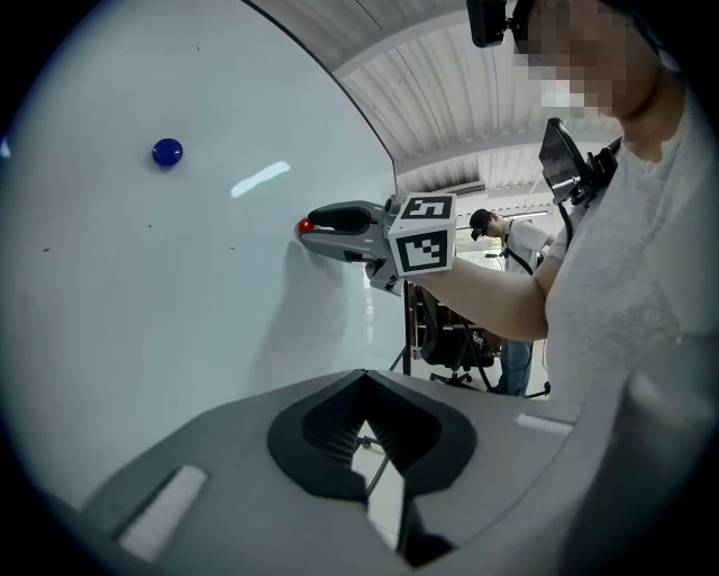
Estimate the camera's range to the spot at pixel <425, 154>.
Answer:
Around 2.173 metres.
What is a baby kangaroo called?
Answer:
A joey.
Depth-wise, which is further back, the spot at pixel <233, 318> or the magnet at <305, 226>?
Answer:
The magnet at <305, 226>.
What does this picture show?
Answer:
It shows a person using a marker-covered gripper to grasp a small red object on a white board, seen from a fisheye camera on another gripper.
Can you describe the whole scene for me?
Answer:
A person in a white top is using a grey hand-held gripper with black and white square markers on it to hold a small red object against a white board, where a round blue object also sits. Another gripper fills the bottom of the view. In the background, a second person in a dark cap and jeans stands near a black office chair under a ribbed white ceiling.
What is the distance between the camera and the spot at pixel <402, 245>?
Answer:
Around 0.163 metres.
Which is nearest the camera out of the spot at pixel <475, 153> and the spot at pixel <421, 187>?
Answer:
The spot at pixel <475, 153>.
